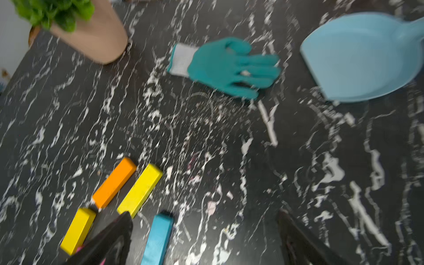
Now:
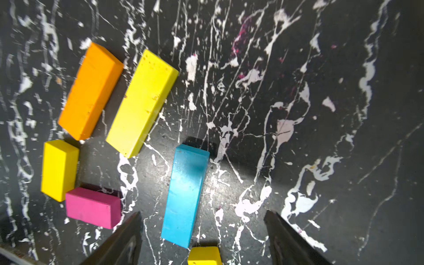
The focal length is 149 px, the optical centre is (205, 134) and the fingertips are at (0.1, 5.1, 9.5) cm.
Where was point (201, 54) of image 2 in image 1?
[174, 166]
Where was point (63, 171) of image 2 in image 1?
[82, 229]
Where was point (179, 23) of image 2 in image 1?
[166, 152]
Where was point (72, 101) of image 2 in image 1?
[104, 185]
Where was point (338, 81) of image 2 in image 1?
[232, 184]
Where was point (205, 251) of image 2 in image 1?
out of view
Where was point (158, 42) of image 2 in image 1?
[155, 159]
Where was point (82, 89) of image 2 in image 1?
[112, 179]
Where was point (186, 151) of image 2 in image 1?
[160, 218]
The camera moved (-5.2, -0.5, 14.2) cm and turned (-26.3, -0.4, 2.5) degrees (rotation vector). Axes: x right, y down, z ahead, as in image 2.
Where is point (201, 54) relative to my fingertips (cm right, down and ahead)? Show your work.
Same point in image 1: (174, 166)
Lens distortion: small, but non-square pixels can throw off triangulation
Estimated depth ≈ 12.6 cm
Right of the camera ≈ -0.3 cm
Down from the camera ≈ -6.3 cm
From the fingertips = (right, down, depth) - fingertips = (-0.3, -6.3, 12.6) - (0.1, 5.1, 9.5) = (-0.4, -11.4, 3.1) cm
Between the fingers? no
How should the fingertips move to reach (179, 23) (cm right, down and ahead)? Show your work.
Same point in image 1: (166, 152)
Lens distortion: small, but non-square pixels can throw off triangulation
Estimated depth ≈ 12.7 cm
Right of the camera ≈ -2.3 cm
Down from the camera ≈ -8.9 cm
From the fingertips = (right, down, depth) - fingertips = (-2.3, -8.9, 12.7) - (0.1, 5.1, 9.5) = (-2.4, -14.0, 3.2) cm
Between the fingers? no
